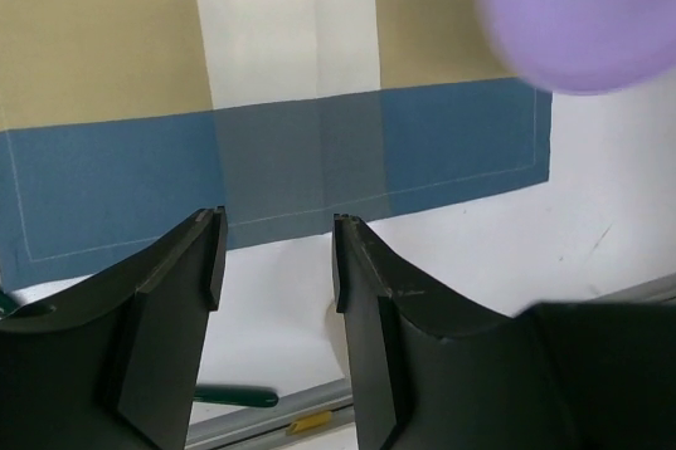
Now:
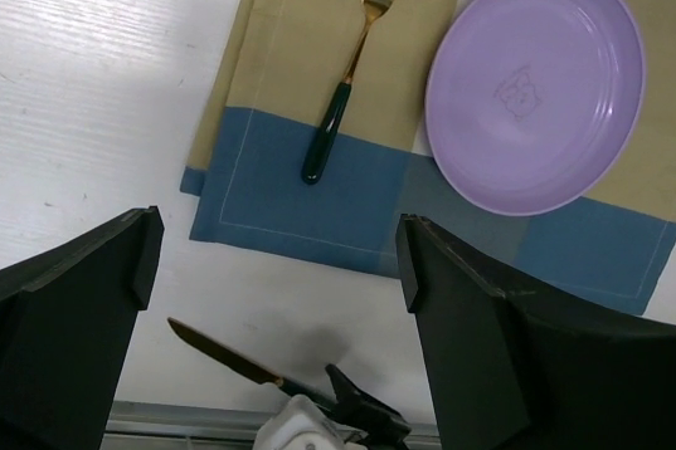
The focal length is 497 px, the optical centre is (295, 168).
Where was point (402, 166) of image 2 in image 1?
[209, 127]
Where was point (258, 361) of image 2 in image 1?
hidden
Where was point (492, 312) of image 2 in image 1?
on the gripper
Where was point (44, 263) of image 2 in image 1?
on the gripper
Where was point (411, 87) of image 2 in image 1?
[178, 40]
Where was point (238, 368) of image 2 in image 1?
hidden
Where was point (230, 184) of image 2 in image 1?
[23, 218]
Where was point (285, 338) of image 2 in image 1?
hidden
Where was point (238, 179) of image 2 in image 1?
[29, 210]
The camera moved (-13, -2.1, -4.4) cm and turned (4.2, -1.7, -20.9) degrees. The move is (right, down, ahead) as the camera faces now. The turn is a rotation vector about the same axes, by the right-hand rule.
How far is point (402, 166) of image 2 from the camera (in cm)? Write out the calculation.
In image 1: (209, 127)
Lens distortion: small
With the camera's turn undone = (209, 127) rotated by (-4.2, 1.7, 20.9) degrees = (238, 138)
Disparity in x = 238 - 402 = -164 px
Pixels from centre = 238 - 295 = -57 px
Depth = (focal length · move right - pixels from centre · move ahead) / disparity = (497 · (-13) - (-57) · (-4.4)) / (-164) = (-6461 - 250.8) / (-164) = -6711.8 / (-164) = 40.9 cm
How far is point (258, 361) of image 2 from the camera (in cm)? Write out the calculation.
In image 1: hidden, so can't triangulate
Depth ≈ 42.9 cm
